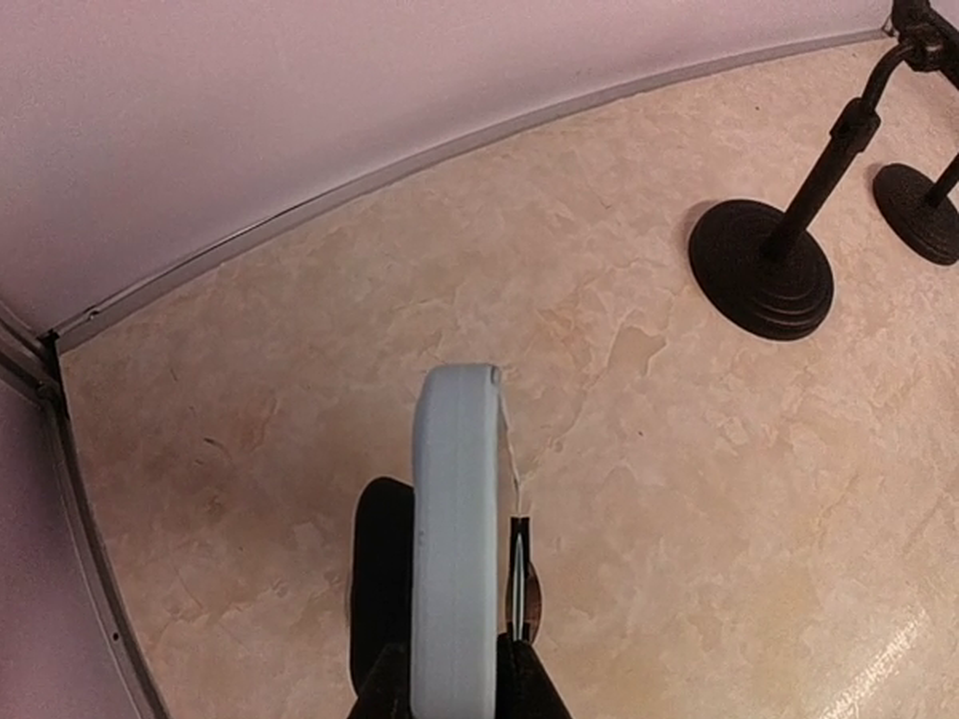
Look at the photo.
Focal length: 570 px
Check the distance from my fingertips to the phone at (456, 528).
0.036 m

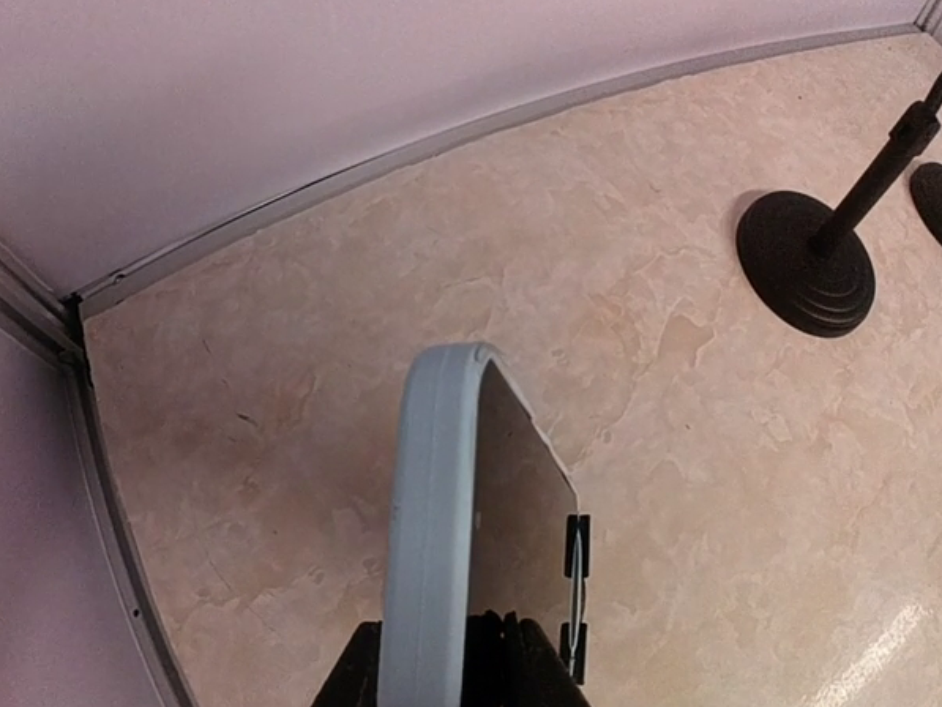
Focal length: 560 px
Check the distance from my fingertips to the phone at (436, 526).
0.037 m

